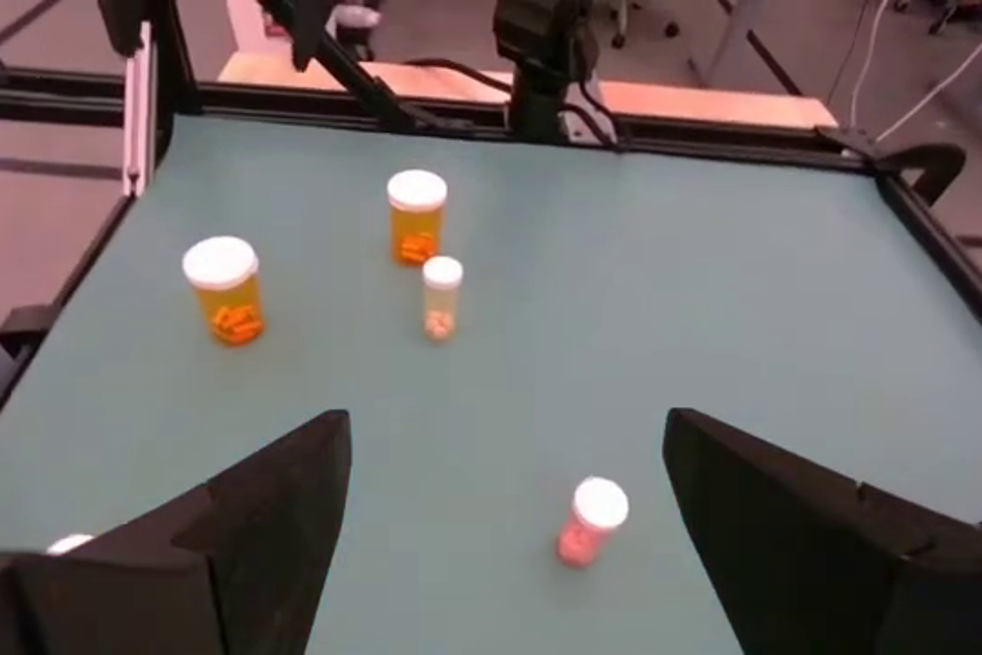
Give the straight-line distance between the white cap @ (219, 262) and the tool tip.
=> 321mm
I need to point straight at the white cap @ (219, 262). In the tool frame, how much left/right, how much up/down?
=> left 161mm, then down 37mm
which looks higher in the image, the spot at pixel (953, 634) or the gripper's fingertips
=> the gripper's fingertips
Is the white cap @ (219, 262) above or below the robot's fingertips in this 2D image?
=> above
